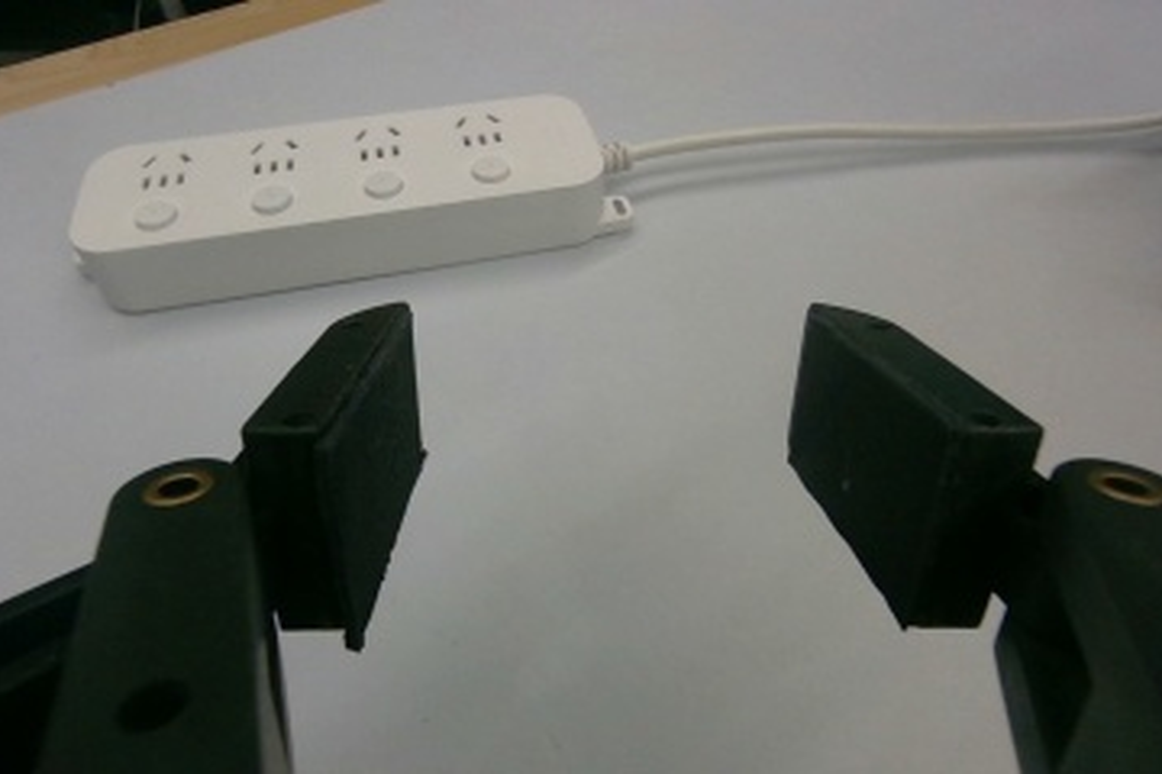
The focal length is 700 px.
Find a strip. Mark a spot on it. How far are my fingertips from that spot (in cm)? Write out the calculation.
Where the fingertips would meet: at (621, 399), depth ≈ 11.2 cm
Strip: at (343, 195), depth ≈ 26.7 cm
Ahead = object depth - fingertip depth = 26.7 - 11.2 = 15.5 cm
Right of the fingertips ≈ -9.2 cm
Down from the fingertips ≈ -7.6 cm
Straight-line distance = √(ahead² + right² + down²) = √(15.5² + (-9.2)² + (-7.6)²) = 19.6 cm
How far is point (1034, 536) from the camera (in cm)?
7.5
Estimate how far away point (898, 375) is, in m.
0.087
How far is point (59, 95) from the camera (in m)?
0.410
